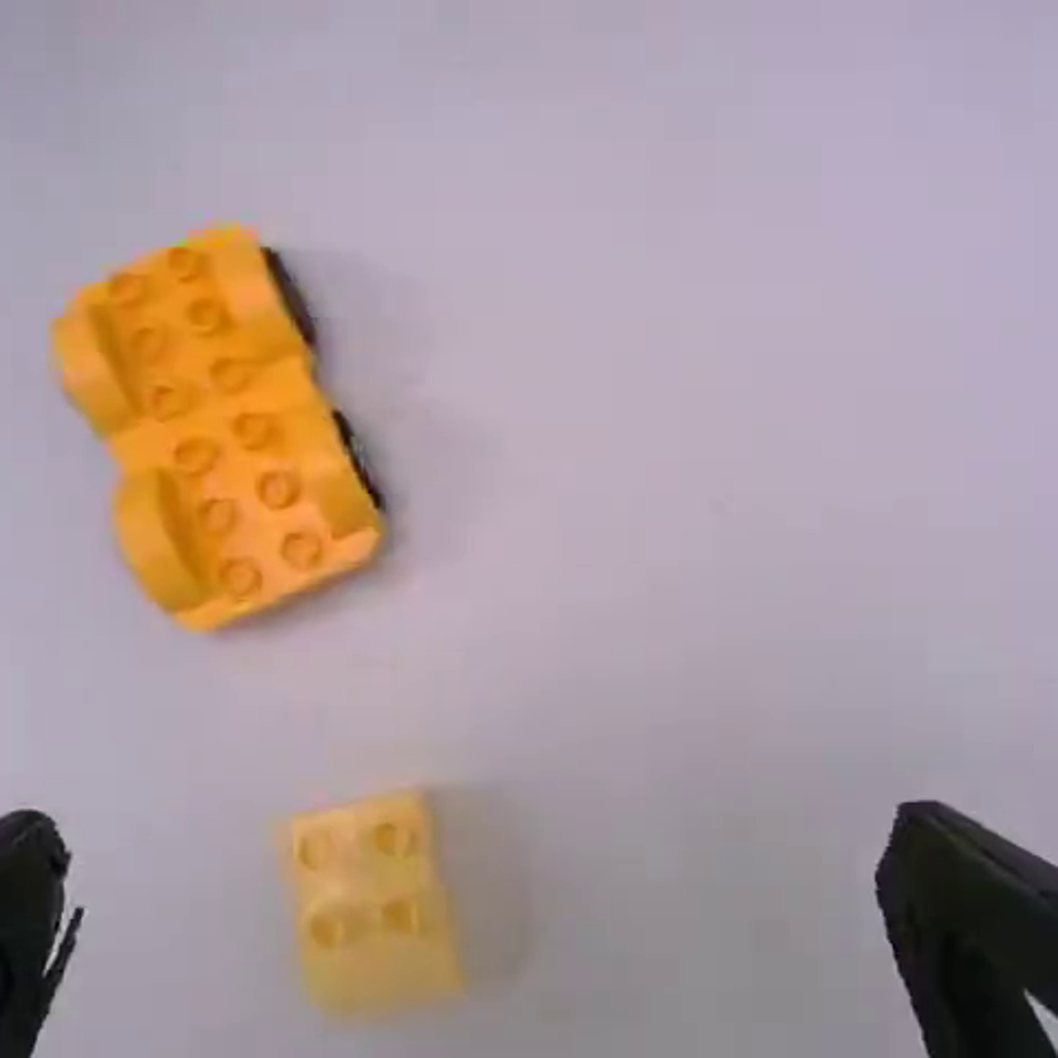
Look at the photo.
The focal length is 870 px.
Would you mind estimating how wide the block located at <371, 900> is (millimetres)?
roughly 34 mm
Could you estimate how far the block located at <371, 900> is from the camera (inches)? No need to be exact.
Roughly 7 in.
